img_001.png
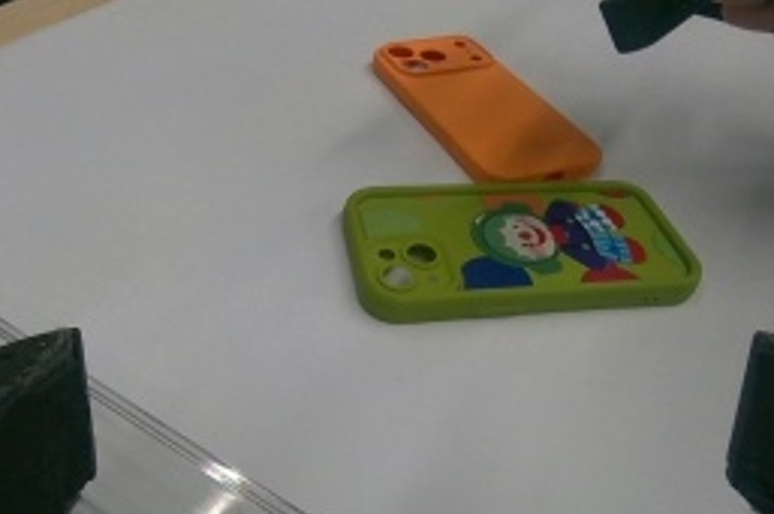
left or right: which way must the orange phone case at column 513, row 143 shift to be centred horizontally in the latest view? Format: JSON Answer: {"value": "left"}
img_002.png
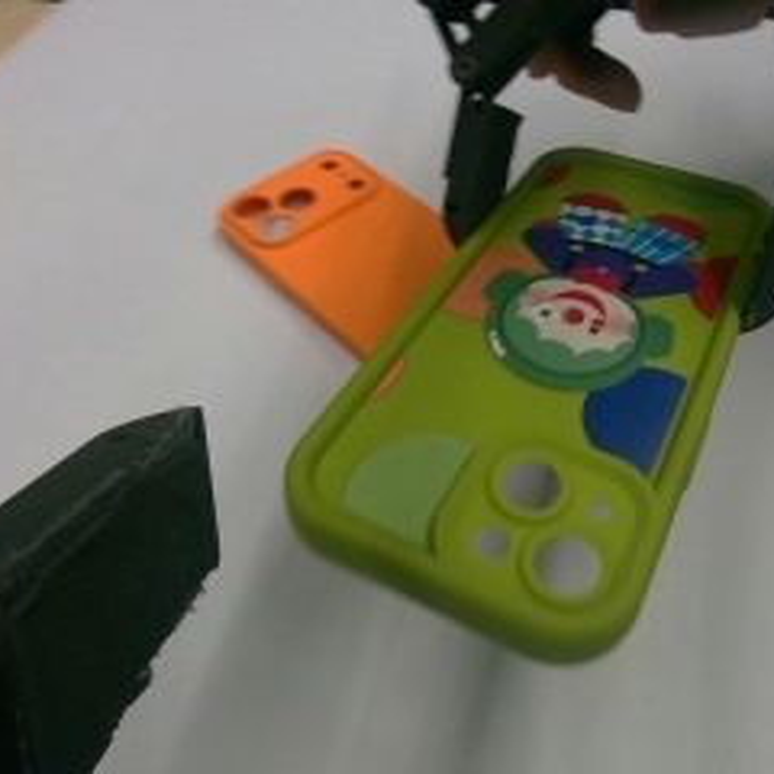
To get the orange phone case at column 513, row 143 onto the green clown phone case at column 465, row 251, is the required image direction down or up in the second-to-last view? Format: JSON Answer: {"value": "down"}
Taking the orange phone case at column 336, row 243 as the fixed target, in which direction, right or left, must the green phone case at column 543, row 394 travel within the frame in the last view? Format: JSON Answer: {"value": "left"}
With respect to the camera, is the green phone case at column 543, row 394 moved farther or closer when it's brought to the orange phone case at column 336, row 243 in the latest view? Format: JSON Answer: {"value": "farther"}
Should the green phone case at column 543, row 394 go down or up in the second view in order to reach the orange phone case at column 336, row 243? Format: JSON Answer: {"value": "up"}
